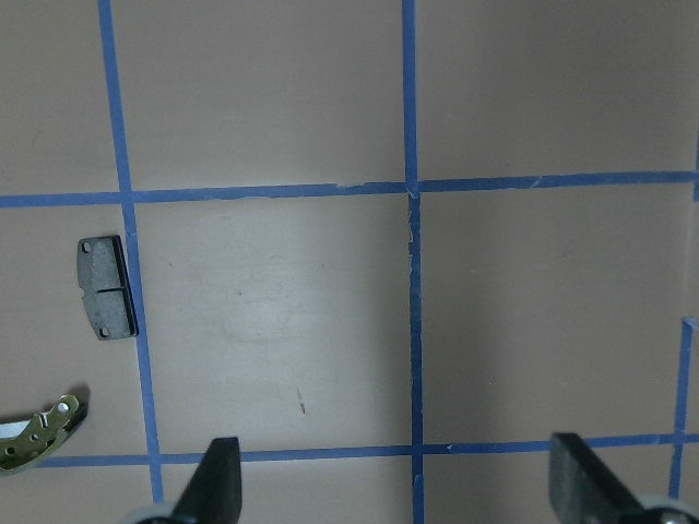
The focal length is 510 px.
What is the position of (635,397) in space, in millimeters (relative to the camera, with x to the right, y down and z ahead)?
(256, 122, 459)

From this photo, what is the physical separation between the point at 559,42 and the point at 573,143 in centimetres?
8.2

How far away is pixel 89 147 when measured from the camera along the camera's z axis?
1.372 ft

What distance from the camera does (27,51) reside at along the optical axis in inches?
15.96

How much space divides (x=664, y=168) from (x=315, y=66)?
0.303 metres

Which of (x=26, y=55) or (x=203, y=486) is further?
(x=26, y=55)

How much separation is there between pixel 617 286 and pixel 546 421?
137 mm

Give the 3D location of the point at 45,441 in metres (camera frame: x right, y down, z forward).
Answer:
(-0.265, 0.154, 0.436)

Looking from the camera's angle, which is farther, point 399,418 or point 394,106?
point 399,418

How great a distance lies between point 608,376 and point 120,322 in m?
0.432

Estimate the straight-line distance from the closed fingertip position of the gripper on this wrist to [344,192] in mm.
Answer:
291

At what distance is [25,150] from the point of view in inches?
16.46

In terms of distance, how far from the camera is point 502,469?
1.542 feet

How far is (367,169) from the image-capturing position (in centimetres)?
42.3

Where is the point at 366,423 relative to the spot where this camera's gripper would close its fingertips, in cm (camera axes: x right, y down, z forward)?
(0.0, 8.7, 30.1)

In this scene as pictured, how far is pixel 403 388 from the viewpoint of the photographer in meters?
0.456

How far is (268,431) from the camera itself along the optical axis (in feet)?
1.516

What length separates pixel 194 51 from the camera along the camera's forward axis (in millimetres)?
407

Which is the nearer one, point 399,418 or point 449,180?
point 449,180

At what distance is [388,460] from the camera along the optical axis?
46.7cm

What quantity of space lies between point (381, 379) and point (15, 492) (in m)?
0.358

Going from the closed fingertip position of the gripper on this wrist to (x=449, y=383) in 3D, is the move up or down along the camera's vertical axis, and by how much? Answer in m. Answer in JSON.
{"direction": "down", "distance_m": 0.050}

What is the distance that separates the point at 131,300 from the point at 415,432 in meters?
0.278

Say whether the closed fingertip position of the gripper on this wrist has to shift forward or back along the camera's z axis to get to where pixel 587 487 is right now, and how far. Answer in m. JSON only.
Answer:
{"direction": "back", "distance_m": 0.039}

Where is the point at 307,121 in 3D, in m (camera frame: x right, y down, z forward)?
(-0.037, -0.117, 0.416)
